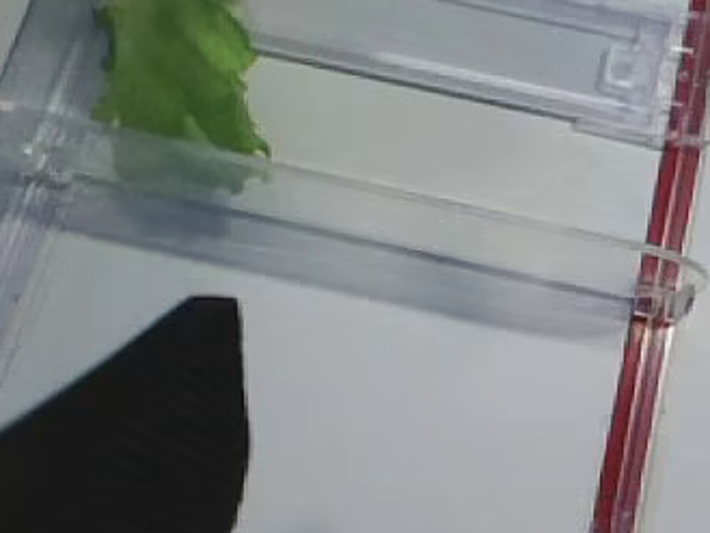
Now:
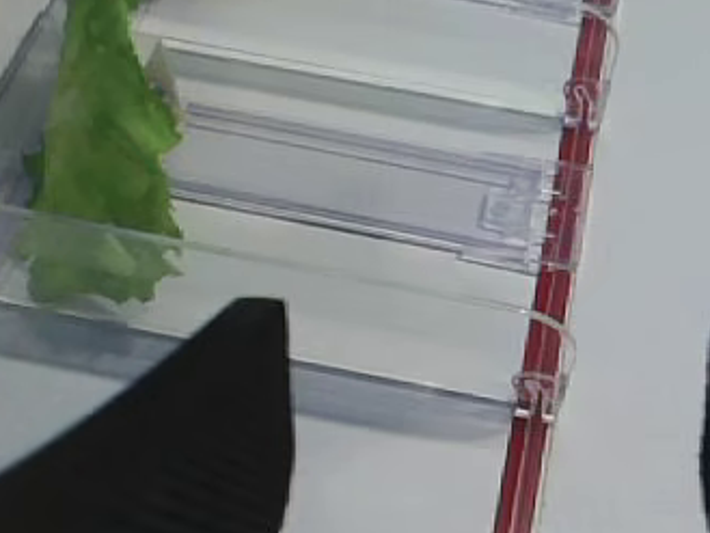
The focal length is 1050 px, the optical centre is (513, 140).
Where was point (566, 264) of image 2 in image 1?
[695, 139]
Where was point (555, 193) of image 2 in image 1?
[686, 50]
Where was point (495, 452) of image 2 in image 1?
[611, 351]
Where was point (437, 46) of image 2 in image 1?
out of view
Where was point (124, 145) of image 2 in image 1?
[190, 52]
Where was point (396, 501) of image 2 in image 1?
[506, 404]
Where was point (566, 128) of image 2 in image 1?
out of view
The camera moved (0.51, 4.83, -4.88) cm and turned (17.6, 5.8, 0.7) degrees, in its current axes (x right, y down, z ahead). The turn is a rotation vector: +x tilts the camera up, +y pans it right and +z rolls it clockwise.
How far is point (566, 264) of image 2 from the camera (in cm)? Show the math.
Same point in image 1: (695, 139)
Lens distortion: small
With the camera's turn undone = (695, 139) rotated by (-17.6, -5.8, -0.7) degrees = (594, 468)
Shift in y = 468 - 264 = 204 px
Pixels from centre = 468 - 140 = 328 px
Depth = (focal length * move down - pixels from centre * move ahead) / shift = (1050 * 4.83 - 328 * (-4.88)) / 204 = (5071.5 - (-1600.64)) / 204 = 6672.14 / 204 = 32.7 cm
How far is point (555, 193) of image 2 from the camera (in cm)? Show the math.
Same point in image 1: (686, 50)
Lens distortion: small
With the camera's turn undone = (686, 50) rotated by (-17.6, -5.8, -0.7) degrees = (581, 375)
Shift in y = 375 - 193 = 182 px
Pixels from centre = 375 - 140 = 235 px
Depth = (focal length * move down - pixels from centre * move ahead) / shift = (1050 * 4.83 - 235 * (-4.88)) / 182 = (5071.5 - (-1146.8)) / 182 = 6218.3 / 182 = 34.2 cm
